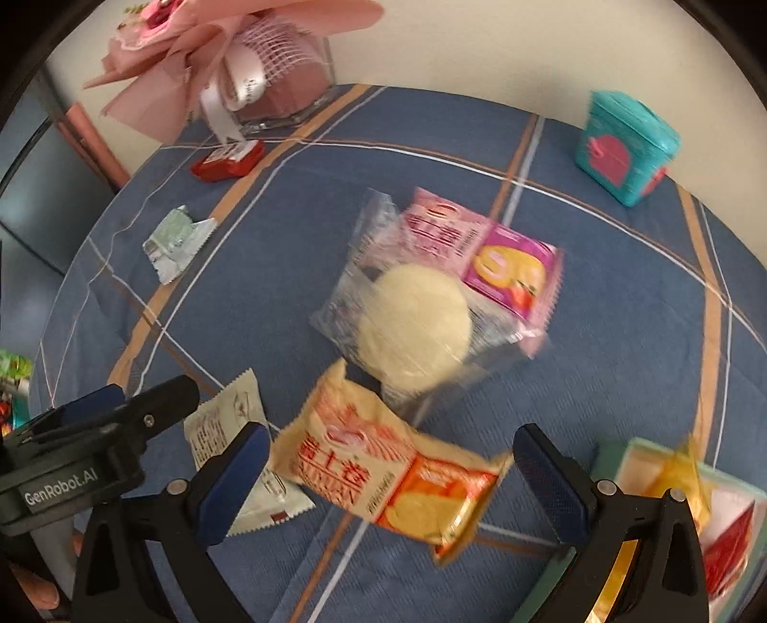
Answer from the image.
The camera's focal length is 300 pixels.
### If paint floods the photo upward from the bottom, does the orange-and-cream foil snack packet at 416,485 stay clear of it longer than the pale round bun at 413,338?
No

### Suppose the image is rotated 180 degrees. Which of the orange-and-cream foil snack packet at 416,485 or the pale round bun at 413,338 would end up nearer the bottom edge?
The pale round bun

